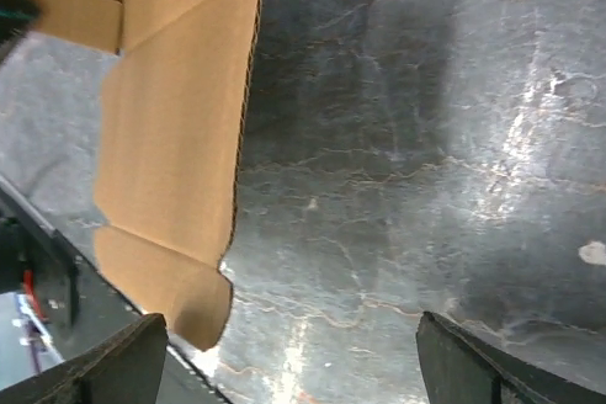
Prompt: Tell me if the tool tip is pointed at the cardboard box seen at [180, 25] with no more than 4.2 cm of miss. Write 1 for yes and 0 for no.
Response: 0

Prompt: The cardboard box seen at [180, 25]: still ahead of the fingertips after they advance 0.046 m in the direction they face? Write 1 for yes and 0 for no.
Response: 1

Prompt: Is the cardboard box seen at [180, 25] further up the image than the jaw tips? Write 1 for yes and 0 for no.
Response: 1

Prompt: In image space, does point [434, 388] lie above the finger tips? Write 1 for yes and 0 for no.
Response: 0

